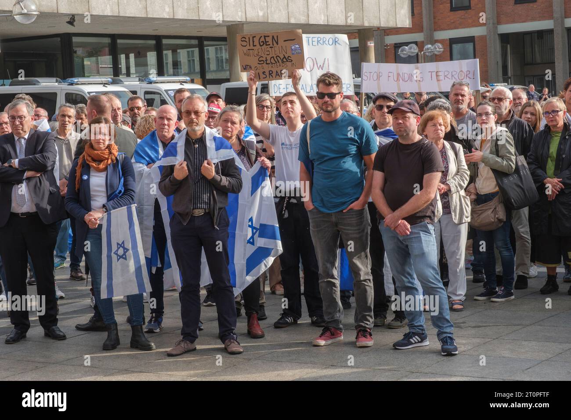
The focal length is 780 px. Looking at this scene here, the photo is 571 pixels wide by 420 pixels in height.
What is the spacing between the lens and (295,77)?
7.61 metres

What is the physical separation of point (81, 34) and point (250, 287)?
2084 centimetres

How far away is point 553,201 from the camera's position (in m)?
8.50

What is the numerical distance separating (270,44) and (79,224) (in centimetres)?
329

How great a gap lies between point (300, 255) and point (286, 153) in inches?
44.0

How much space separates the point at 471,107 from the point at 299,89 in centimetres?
512

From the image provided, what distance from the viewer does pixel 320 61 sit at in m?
11.2

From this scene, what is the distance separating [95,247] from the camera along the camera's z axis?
703 cm

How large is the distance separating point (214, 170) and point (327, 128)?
3.40ft

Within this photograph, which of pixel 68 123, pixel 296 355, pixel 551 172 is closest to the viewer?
pixel 296 355

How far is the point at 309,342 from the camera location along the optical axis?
6.82m

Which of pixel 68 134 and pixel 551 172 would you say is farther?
pixel 68 134

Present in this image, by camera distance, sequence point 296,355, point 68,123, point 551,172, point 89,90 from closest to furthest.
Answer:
point 296,355 < point 551,172 < point 68,123 < point 89,90

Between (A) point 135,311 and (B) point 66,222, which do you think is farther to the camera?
(B) point 66,222

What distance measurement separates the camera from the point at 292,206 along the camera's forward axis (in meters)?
7.49

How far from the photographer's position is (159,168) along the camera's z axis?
7.18m

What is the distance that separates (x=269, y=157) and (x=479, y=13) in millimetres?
34109

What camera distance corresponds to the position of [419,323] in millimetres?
6516

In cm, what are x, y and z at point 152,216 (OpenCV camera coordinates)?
(-127, 6, 743)

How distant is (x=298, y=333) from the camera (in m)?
7.20

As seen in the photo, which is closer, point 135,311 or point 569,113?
point 135,311

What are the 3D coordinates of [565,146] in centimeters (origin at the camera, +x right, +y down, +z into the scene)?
(304, -68, 849)

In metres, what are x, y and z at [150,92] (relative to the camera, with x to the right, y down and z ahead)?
(-3.26, -2.84, 18.86)
